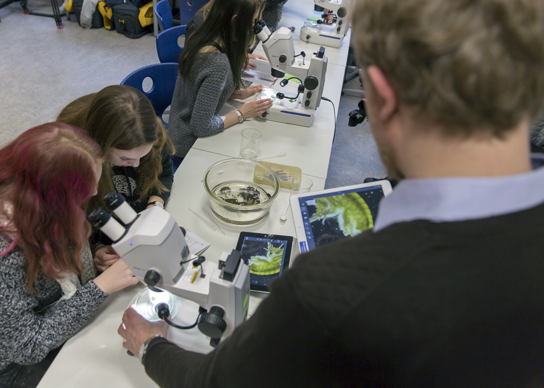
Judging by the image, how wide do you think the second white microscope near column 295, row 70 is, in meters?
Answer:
My estimate is 0.20 metres.
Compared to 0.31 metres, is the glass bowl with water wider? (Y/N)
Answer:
N.
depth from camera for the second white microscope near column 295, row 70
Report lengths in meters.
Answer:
Somewhere near 1.49 metres.
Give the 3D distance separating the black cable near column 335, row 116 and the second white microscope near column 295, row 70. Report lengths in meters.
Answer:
Around 0.24 metres.
